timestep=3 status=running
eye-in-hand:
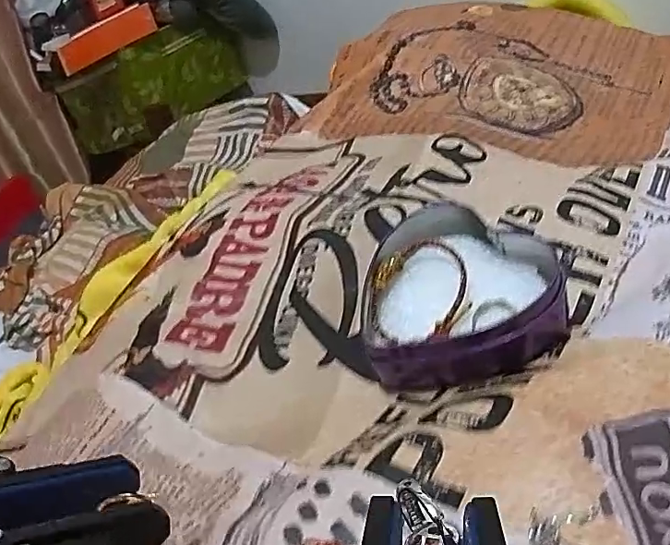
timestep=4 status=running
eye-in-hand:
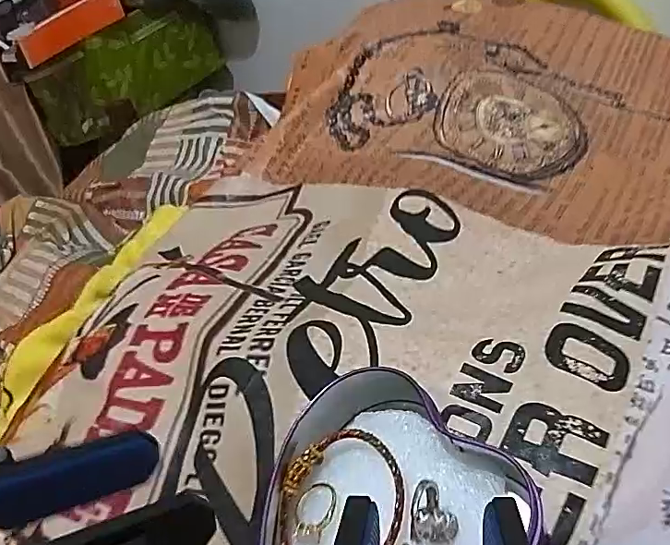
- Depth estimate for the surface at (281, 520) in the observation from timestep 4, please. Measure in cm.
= 19.6
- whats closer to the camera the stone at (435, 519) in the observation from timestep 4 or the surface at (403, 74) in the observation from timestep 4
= stone at (435, 519) in the observation from timestep 4
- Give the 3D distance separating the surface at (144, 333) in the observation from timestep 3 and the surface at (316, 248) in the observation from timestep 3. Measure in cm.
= 12.3
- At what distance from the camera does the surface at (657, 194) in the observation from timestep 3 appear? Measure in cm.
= 34.1
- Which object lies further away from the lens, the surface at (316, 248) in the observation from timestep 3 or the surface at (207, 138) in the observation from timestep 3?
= surface at (207, 138) in the observation from timestep 3
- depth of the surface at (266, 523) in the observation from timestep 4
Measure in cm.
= 19.4
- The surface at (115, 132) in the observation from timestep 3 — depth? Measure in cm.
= 163.7
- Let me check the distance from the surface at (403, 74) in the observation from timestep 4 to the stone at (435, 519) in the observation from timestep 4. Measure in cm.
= 40.9
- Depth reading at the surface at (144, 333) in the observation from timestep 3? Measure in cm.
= 35.2
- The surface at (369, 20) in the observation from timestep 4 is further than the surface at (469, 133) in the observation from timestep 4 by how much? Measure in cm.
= 13.1
